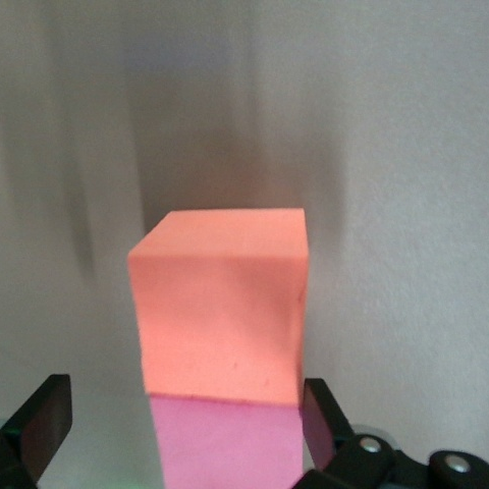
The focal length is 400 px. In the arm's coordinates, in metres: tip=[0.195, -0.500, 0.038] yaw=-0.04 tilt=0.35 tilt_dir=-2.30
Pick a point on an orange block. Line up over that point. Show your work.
Orange block: at (220, 306)
Where the gripper would land: (188, 398)
Gap right in the image ~ 0.018 m
Gap up in the image ~ 0.053 m
Image right, in the arm's axes = (cos(yaw), sin(yaw)) = (cos(-0.04), sin(-0.04)) = (0.999, -0.040)
Image up, in the arm's axes = (-sin(yaw), cos(yaw)) = (0.040, 0.999)
Move = gap right * image right + gap up * image up = 0.018 * (0.999, -0.040) + 0.053 * (0.040, 0.999) = (0.020, 0.052) m
Target = tip + move = (0.195, -0.500) + (0.020, 0.052) = (0.215, -0.448) m
Distance to move = sqrt(0.020**2 + 0.052**2) = 0.056 m
Lined up to begin with (within 0.02 m)? 0.056 >= 0.02, so no
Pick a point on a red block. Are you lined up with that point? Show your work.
Red block: at (224, 449)
Where the gripper would land: (188, 398)
Gap right in the image ~ 0.018 m
Gap up in the image ~ -0.009 m
Image right, in the arm's axes = (cos(yaw), sin(yaw)) = (cos(-0.04), sin(-0.04)) = (0.999, -0.040)
Image up, in the arm's axes = (-sin(yaw), cos(yaw)) = (0.040, 0.999)
Move = gap right * image right + gap up * image up = 0.018 * (0.999, -0.040) + (-0.009) * (0.040, 0.999) = (0.018, -0.010) m
Target = tip + move = (0.195, -0.500) + (0.018, -0.010) = (0.213, -0.510) m
Distance to move = sqrt(0.018**2 + (-0.010)**2) = 0.021 m
Lined up (within 0.02 m)? 0.021 >= 0.02, so no
